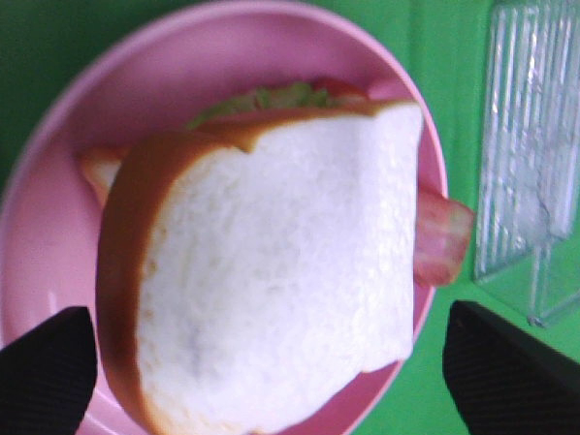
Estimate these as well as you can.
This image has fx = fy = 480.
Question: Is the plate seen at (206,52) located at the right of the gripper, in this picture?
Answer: no

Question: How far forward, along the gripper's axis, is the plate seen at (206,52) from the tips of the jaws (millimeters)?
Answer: 78 millimeters

